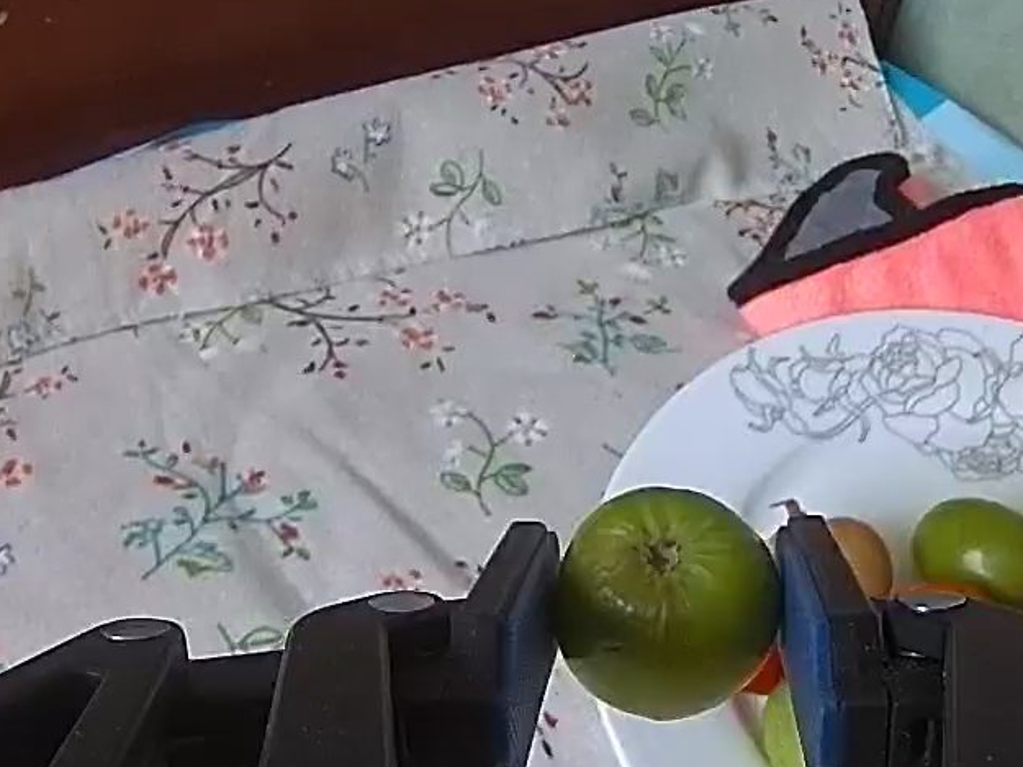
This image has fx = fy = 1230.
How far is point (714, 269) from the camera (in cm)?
39.3
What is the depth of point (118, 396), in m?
0.301
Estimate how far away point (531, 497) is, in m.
0.296
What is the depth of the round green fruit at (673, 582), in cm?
14.6
